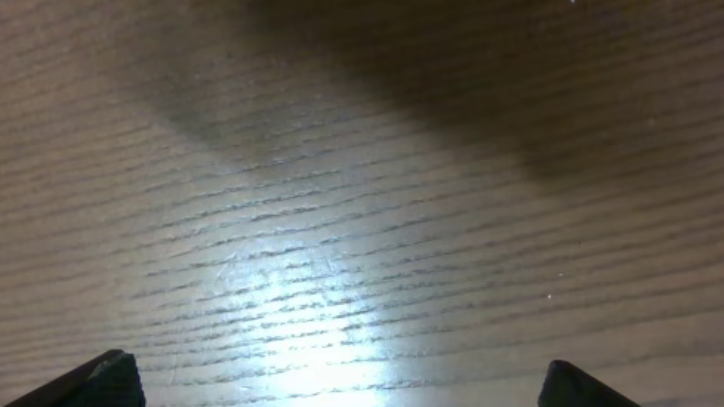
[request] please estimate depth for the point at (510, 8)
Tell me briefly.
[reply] 12.9 cm or so.
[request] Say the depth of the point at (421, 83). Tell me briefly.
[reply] It's about 13.4 cm away.
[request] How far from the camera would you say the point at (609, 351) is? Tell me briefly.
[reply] Approximately 15.7 cm.
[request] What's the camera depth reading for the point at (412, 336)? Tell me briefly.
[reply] Close to 15.6 cm.
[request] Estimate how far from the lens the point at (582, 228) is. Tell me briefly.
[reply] 14.6 cm from the camera.
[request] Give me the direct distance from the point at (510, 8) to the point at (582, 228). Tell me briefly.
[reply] About 6.6 cm.
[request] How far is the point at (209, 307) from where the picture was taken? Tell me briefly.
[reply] Looks like 15.4 cm.
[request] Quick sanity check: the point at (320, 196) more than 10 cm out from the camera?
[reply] Yes
